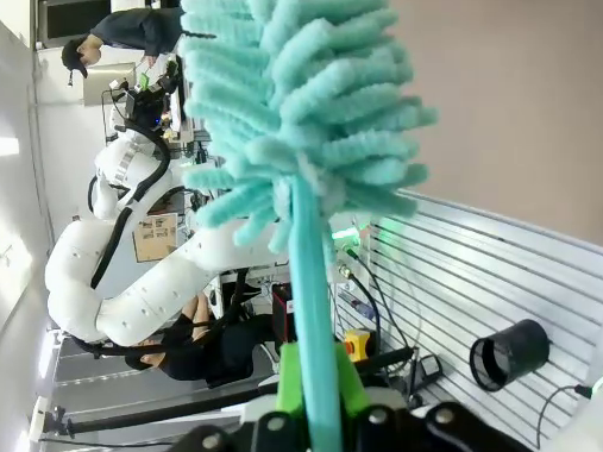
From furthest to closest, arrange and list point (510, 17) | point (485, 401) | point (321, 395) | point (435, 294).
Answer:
point (435, 294) → point (485, 401) → point (510, 17) → point (321, 395)

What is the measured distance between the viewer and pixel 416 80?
54.0 centimetres

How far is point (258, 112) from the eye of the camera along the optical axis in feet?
0.426

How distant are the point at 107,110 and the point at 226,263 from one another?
495.5 cm

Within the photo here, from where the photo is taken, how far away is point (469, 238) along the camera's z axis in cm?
67.4

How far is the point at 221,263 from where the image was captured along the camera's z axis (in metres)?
0.853

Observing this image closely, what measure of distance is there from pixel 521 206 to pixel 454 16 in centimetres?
23.1

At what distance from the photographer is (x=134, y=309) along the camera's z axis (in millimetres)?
805

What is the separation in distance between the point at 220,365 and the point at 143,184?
76.20 inches

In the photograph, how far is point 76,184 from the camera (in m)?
5.056

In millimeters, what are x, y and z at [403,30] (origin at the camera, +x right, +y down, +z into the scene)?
(143, -267, 541)

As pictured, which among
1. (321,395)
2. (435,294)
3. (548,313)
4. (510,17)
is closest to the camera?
(321,395)

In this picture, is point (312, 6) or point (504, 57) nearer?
point (312, 6)

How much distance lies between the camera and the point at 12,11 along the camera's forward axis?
402.1 cm

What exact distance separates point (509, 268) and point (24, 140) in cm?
508.5

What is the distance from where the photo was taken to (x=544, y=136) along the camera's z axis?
0.373 m

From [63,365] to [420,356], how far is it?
173.08 inches

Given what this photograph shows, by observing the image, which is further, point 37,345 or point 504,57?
point 37,345

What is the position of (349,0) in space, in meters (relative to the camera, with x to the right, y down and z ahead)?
(0.016, -0.072, 0.126)

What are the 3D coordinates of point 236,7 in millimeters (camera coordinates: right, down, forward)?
(-21, -76, 135)

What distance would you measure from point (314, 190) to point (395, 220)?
0.759 m

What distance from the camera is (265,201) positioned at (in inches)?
5.59

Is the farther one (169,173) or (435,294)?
(169,173)
